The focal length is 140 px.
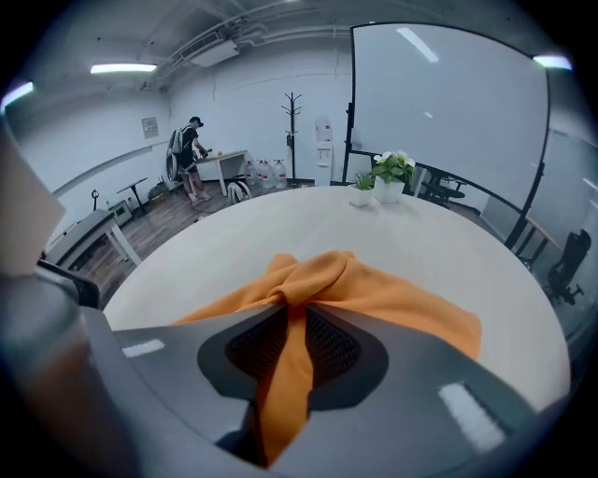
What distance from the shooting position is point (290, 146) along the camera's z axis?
2.396 metres

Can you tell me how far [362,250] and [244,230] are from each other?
0.729ft

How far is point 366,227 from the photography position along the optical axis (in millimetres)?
273

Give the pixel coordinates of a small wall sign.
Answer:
(150, 126)

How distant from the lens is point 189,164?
200.2 cm

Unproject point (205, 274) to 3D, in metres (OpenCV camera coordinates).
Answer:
(-0.135, 0.059, 0.186)

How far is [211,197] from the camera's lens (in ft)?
8.251

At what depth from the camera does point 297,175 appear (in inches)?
108.04

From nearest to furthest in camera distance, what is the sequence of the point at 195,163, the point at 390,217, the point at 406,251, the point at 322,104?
1. the point at 406,251
2. the point at 390,217
3. the point at 322,104
4. the point at 195,163

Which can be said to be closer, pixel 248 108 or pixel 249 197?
pixel 249 197

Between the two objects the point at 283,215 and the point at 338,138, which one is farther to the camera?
the point at 338,138

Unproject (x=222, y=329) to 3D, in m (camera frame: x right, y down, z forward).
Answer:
(-0.038, 0.049, 0.061)

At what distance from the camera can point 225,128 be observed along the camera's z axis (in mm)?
2490

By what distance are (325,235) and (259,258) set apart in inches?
4.83

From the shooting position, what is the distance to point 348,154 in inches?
33.79

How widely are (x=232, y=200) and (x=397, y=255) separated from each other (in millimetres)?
2080

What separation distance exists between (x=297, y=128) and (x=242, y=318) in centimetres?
292.2

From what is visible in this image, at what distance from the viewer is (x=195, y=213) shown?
2.002 metres
